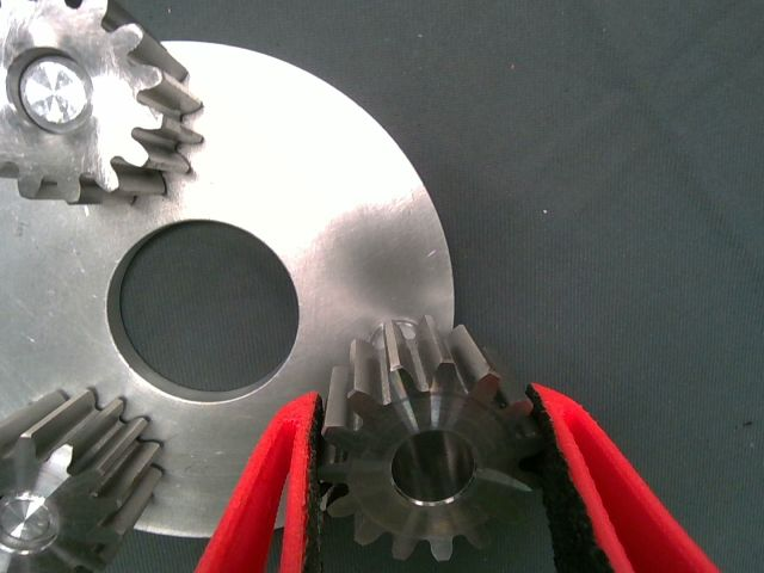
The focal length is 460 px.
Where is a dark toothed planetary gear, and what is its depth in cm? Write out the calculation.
Position in the image: (427, 435)
Edge pixels: (325, 422), (526, 458)
Size in pixels = √((526 − 325)² + (458 − 422)²) = 204 px
True size ≈ 3.8 cm
Distance = focal length × true size / size in pixels = 460 × 3.8 / 204 = 8.6 cm
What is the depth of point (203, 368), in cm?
13.6
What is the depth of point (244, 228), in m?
0.12
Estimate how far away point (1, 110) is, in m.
0.09
